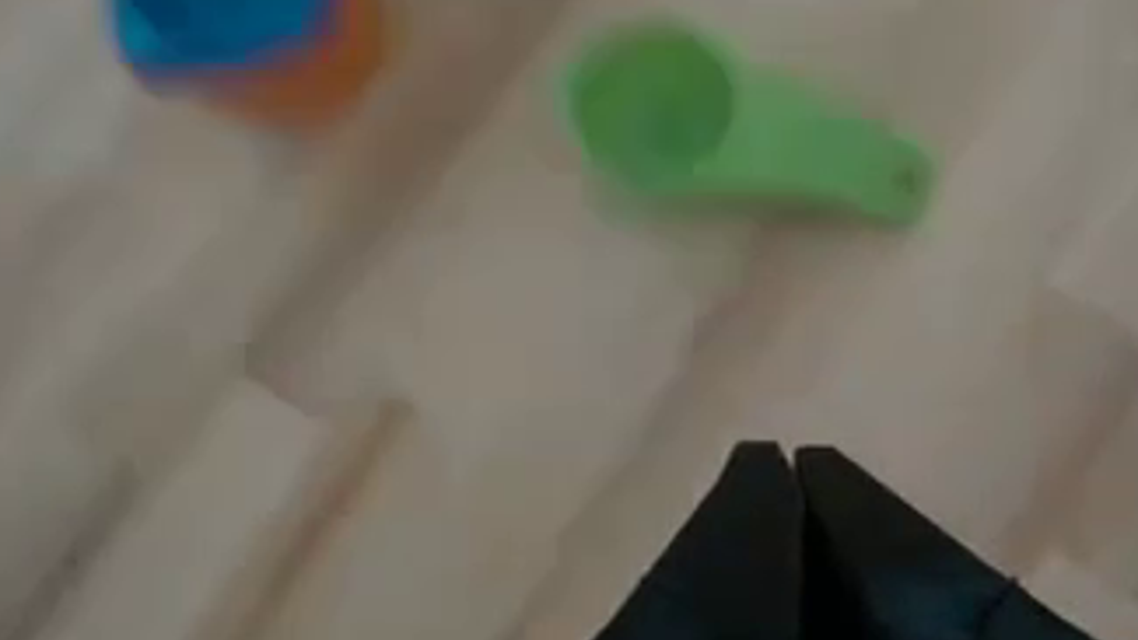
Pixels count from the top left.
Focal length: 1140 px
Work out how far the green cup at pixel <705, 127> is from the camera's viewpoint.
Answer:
Close to 39.4 centimeters.
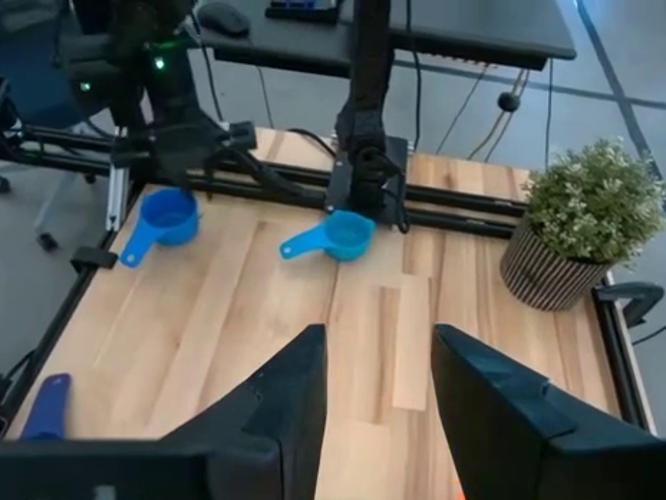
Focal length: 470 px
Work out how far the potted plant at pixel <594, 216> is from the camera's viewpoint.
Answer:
Close to 54.4 centimeters.
